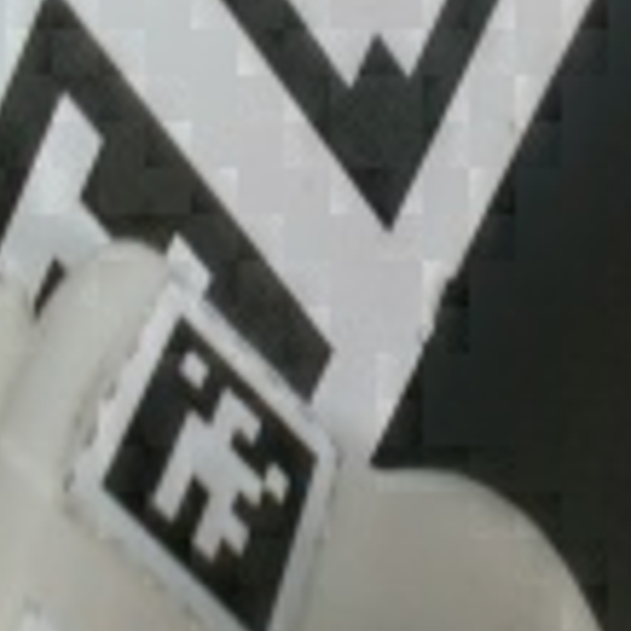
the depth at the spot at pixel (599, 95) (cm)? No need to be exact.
13 centimeters
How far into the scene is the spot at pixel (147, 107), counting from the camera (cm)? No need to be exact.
13 centimeters
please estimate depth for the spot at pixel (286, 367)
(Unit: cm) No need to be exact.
14 centimeters
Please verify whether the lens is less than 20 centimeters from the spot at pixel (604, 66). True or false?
True
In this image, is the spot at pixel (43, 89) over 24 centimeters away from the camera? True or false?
False
